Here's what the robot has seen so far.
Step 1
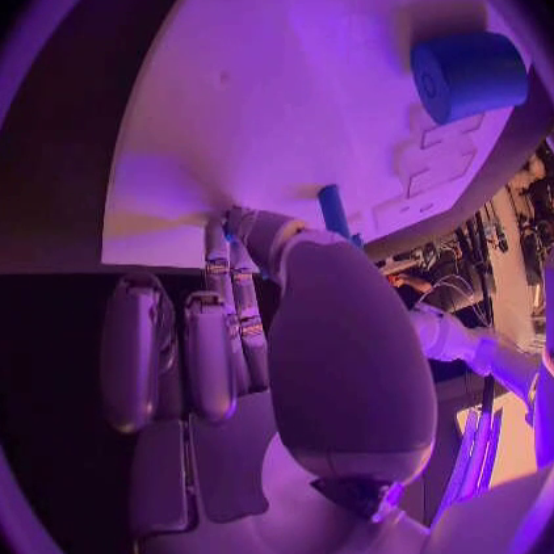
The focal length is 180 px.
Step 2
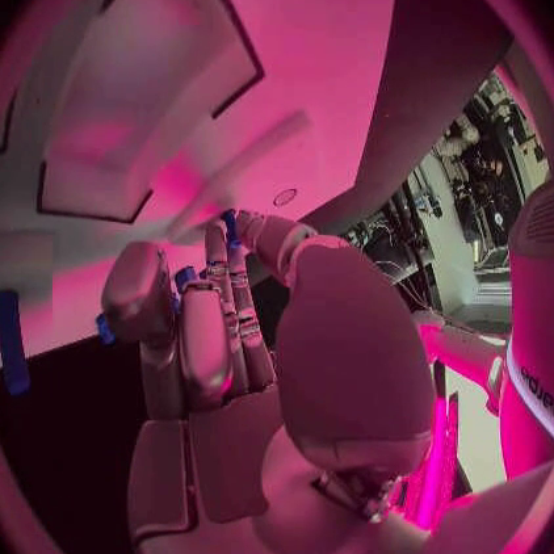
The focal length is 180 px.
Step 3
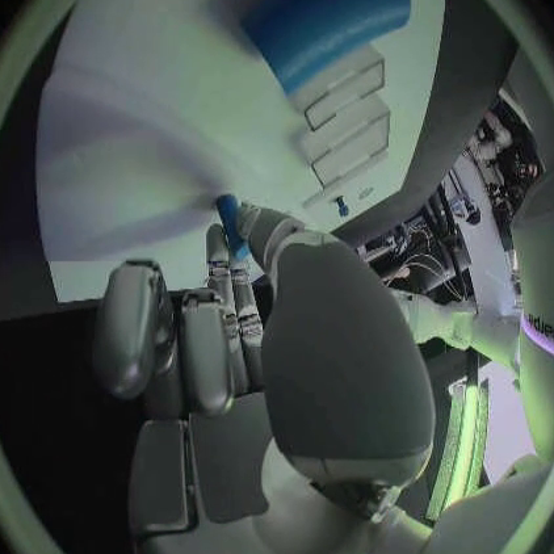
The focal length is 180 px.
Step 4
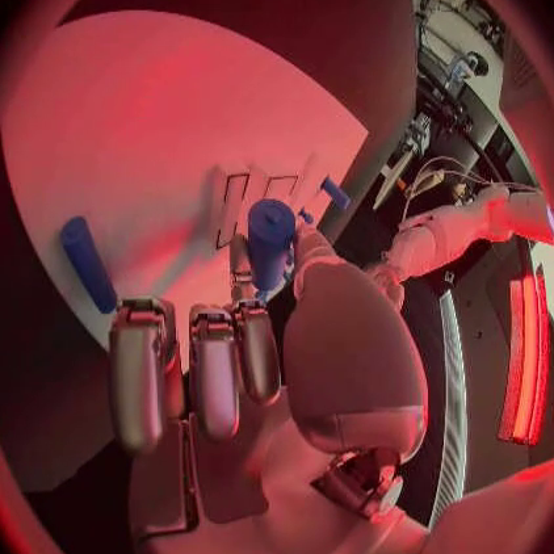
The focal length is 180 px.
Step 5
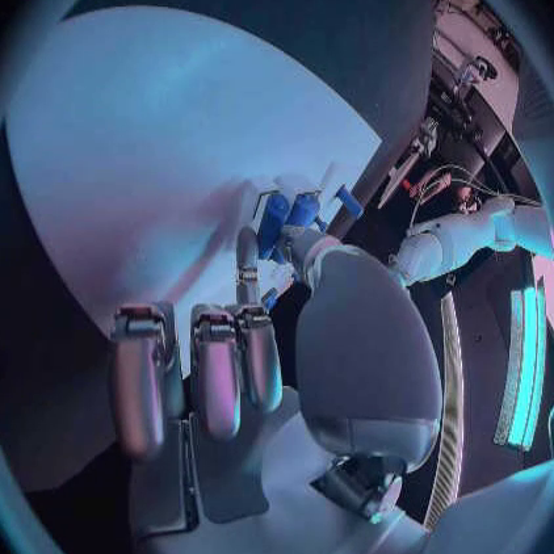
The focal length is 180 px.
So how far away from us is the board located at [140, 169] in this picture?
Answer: 5.6cm.
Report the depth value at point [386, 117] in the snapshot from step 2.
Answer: 10.8cm.
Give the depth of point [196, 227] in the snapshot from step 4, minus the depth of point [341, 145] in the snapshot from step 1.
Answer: 2.7cm.
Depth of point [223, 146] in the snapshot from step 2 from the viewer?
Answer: 7.6cm.
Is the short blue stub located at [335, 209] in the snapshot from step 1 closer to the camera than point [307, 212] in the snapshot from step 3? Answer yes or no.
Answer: Yes.
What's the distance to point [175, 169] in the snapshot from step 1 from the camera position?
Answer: 8.4cm.
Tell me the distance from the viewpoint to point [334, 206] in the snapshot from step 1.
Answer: 11.9cm.
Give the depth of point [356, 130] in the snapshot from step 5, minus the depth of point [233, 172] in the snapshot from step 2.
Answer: 7.1cm.
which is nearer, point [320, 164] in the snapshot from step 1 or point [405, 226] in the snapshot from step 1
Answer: Point [320, 164] in the snapshot from step 1.
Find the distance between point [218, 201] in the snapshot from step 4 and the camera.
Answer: 11.9cm.
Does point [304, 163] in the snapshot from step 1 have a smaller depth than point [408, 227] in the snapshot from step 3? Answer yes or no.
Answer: Yes.
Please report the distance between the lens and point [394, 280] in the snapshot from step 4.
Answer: 32.2cm.
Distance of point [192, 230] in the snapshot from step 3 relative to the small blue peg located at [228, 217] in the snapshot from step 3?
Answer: 5.7cm.
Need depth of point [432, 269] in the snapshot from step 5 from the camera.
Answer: 32.3cm.
